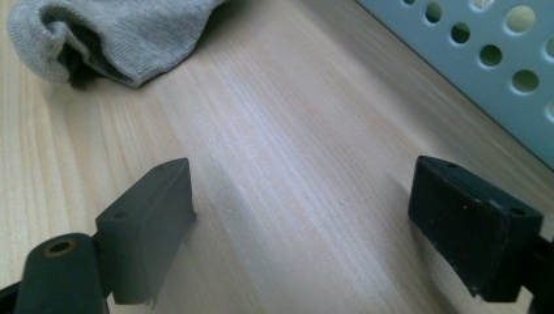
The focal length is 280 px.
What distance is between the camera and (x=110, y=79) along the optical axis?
0.449 feet

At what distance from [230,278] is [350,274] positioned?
40 mm

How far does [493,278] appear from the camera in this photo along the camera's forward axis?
0.203 ft

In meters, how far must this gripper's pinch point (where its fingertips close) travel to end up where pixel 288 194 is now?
0.009

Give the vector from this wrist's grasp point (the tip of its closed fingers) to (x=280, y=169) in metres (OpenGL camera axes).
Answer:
(-0.007, 0.004, 0.000)

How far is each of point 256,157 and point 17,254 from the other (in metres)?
0.09

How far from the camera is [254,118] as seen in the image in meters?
0.12

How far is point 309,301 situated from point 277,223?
2.7 cm

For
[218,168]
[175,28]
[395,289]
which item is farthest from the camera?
[175,28]

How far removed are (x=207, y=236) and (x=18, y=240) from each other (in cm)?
6.8

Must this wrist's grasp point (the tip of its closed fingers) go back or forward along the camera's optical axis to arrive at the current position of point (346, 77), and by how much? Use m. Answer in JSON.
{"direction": "forward", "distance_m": 0.022}

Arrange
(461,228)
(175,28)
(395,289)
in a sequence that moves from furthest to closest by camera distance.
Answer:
(175,28) > (395,289) > (461,228)

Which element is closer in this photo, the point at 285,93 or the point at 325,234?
the point at 325,234

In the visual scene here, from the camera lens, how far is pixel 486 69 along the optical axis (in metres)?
0.11

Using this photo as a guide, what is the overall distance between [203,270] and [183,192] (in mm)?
29

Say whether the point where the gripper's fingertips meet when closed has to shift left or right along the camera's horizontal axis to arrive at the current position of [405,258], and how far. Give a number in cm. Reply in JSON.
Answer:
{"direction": "right", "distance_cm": 3.5}

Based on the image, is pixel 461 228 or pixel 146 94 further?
pixel 146 94

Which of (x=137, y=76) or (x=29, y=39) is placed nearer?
(x=29, y=39)

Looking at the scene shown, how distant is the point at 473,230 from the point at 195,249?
0.08 m

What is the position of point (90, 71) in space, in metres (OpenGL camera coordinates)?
(-0.092, 0.043, -0.139)

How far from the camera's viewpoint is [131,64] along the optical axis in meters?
0.13

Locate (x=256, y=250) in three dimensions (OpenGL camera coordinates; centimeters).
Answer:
(-0.7, -3.2, -9.8)

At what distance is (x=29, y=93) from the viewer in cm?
13.3

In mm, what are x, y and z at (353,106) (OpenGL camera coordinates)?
(35, 23, -126)

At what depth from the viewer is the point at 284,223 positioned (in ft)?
0.34

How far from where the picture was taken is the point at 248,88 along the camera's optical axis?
0.13 meters

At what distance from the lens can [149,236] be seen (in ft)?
0.21
